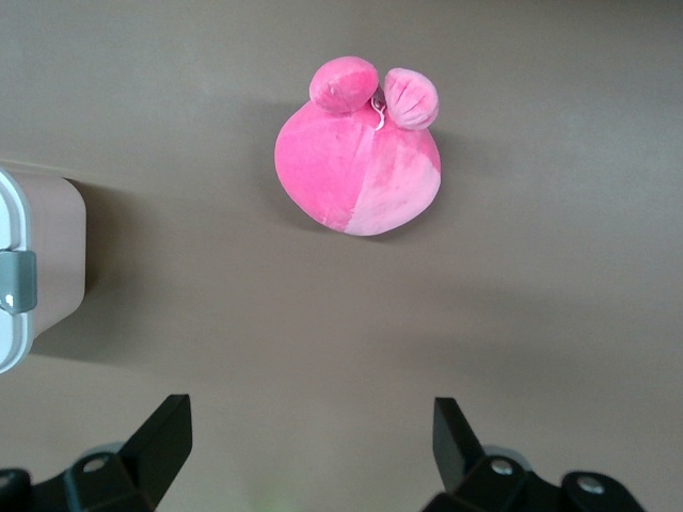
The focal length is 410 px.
1. Need the farther of the surface at <615, 47> and the surface at <200, 419> from the camera.
the surface at <200, 419>
2. Of the surface at <176, 438> and the surface at <601, 144>, which sits deeper in the scene?
the surface at <601, 144>
3. What's the range from the camera to the surface at <528, 154>? Round it.
roughly 0.52 m
